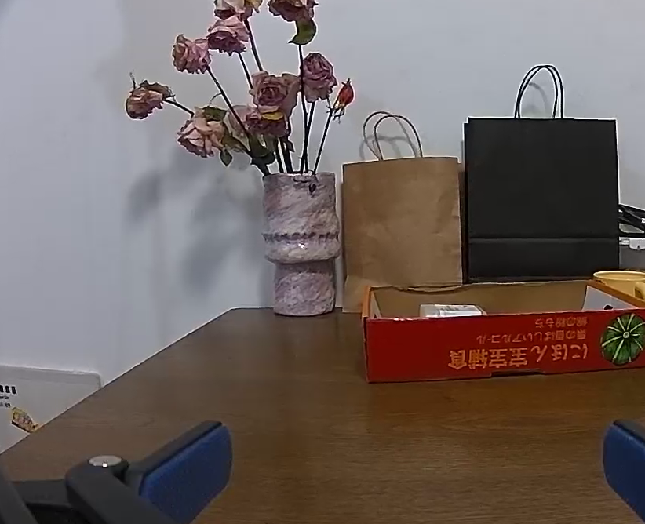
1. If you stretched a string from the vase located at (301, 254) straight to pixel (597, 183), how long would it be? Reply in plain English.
Estimated: 0.501m.
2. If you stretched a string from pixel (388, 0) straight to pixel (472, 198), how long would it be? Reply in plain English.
Estimated: 0.417m.
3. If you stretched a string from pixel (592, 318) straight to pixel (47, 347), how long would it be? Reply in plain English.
Estimated: 1.156m.
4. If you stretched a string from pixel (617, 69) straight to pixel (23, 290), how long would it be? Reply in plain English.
Estimated: 1.340m.
